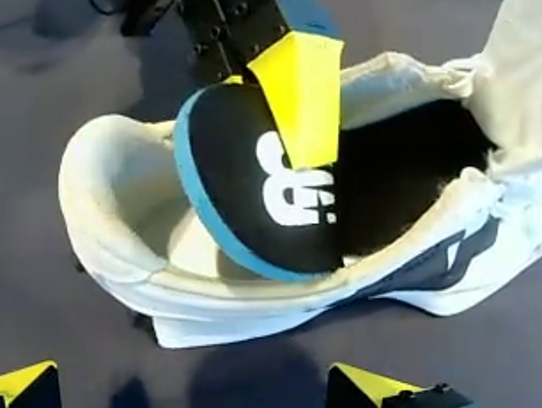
[request] Determine whether pixel (55,119) is positioned farther from the camera than the insole at (275,178). (yes/no)
[reply] yes
[request] Which object has the greater depth, pixel (140,48) or pixel (64,314)?
[reply] pixel (140,48)
[request] Which object, pixel (229,316) or pixel (131,394), has more distance to the camera?
[reply] pixel (131,394)
[request] Which one's further back, pixel (468,348) or pixel (114,197)?
[reply] pixel (468,348)
[request] Distance from pixel (64,314) to pixel (468,348)?
[reply] approximately 0.238 m
